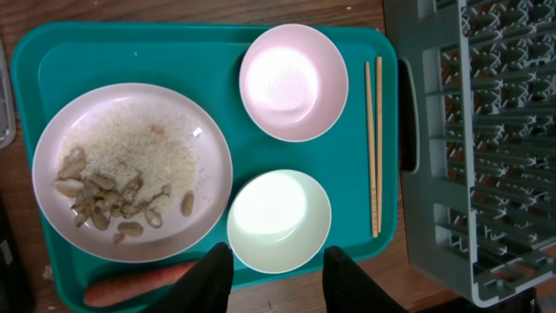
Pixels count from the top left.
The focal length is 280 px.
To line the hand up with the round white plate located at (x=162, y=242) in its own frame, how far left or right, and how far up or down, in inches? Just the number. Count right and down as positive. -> [-5.1, 5.9]
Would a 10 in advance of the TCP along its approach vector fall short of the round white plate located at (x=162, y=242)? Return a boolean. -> False
